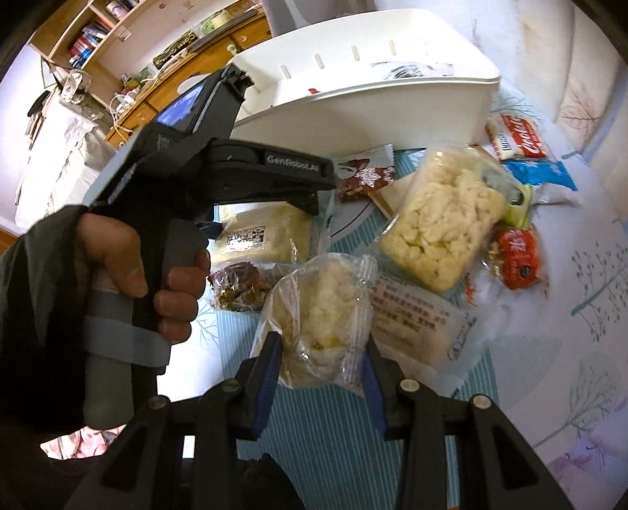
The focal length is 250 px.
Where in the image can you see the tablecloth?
(582,319)

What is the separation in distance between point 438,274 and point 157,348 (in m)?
0.167

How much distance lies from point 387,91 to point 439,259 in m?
0.129

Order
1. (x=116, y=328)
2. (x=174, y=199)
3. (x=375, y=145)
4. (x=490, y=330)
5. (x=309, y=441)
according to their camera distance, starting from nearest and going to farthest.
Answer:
(x=116, y=328) < (x=174, y=199) < (x=490, y=330) < (x=309, y=441) < (x=375, y=145)

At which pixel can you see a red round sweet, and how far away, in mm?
(517, 258), 126 mm

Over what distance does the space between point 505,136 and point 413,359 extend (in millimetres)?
227

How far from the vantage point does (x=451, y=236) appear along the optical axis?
5.51 inches

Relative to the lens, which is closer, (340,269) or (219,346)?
(340,269)

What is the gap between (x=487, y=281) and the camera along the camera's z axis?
5.69 inches

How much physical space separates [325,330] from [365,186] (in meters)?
0.148

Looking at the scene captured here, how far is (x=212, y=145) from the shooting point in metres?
0.109

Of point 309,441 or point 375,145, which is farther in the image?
point 375,145

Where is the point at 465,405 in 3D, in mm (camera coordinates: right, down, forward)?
(52, 50, 61)

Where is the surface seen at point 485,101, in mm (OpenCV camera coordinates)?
(136, -127, 136)

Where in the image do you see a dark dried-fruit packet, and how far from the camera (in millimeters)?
(237, 286), 179 millimeters

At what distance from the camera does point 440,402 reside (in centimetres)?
6.1

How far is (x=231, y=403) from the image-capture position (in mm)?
67

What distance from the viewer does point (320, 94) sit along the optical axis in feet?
0.537

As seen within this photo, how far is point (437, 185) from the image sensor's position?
0.461 feet

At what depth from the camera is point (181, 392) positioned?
0.724 ft

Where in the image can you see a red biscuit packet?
[517, 136]
